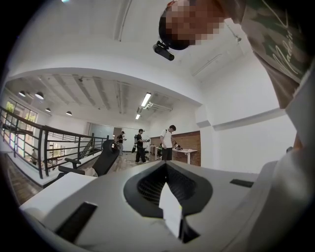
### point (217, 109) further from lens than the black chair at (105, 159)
Yes.

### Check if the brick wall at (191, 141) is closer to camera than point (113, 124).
Yes.

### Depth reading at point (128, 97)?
3.53 m.

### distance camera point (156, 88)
1.36 m.

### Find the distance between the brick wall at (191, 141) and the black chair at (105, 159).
2.36 m.

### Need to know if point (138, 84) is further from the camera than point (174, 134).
No.

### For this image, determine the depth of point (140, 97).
3.48 m.

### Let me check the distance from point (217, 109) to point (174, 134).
1.96 m.

